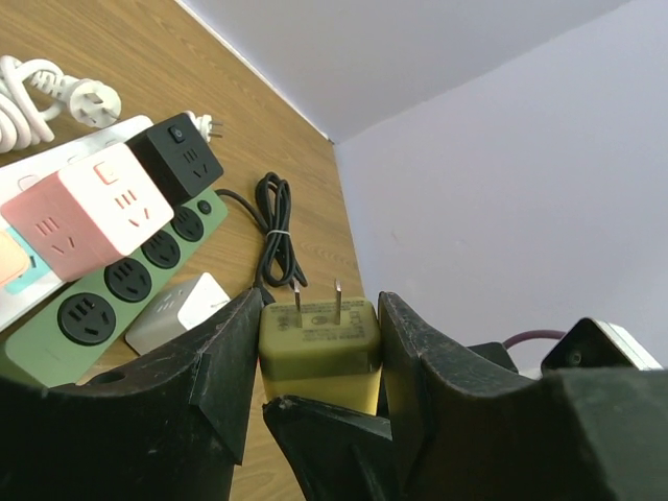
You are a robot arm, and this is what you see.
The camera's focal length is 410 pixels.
Does dragging the green power strip at (40, 355) rightward take it away from the middle of the image? Answer in JSON. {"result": "no"}
If the image gets a direction arrow showing which way the green power strip at (40, 355) must move to reach the gripper, does it point left or right? Answer in JSON. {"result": "right"}
Quick one, camera's view: which side of the white power strip at (38, 282) is closer to the gripper, left or right? Answer in JSON. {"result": "right"}
Which way must the camera pan, left or right, for the white power strip at (38, 282) to leave the frame without ever passing the middle? Answer in JSON. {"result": "right"}
